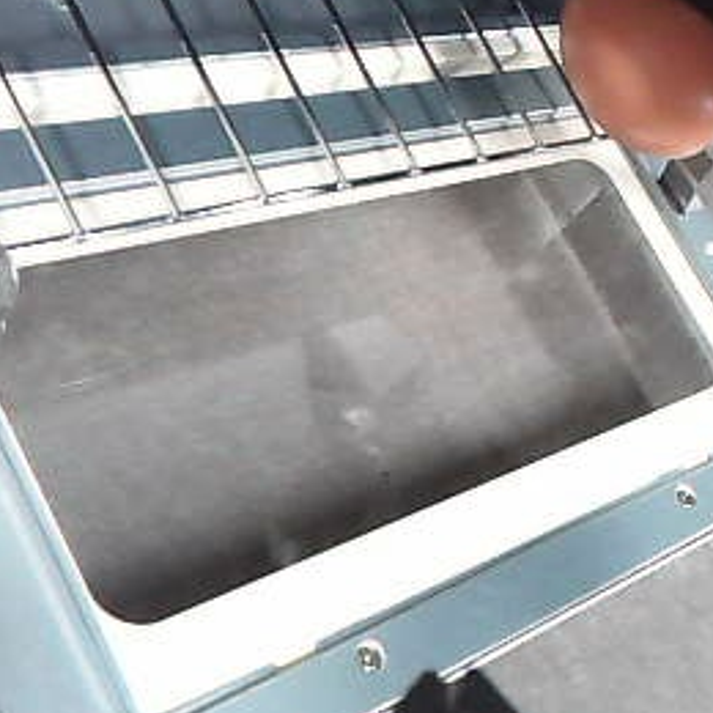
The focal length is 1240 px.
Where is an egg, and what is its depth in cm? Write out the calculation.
Location: (648, 53)
Endpoints: (592, 117), (698, 11)
Size in the image = sqrt((698 - 592)**2 + (117 - 11)**2) = 150 px
Physical size ~ 3.8 cm
Depth = focal length * physical size / size in the image = 1240 * 3.8 / 150 = 31.4 cm
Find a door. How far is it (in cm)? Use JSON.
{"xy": [382, 566], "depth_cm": 30.2}
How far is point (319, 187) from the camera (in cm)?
34.9
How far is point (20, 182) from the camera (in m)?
0.294
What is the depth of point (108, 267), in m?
0.345
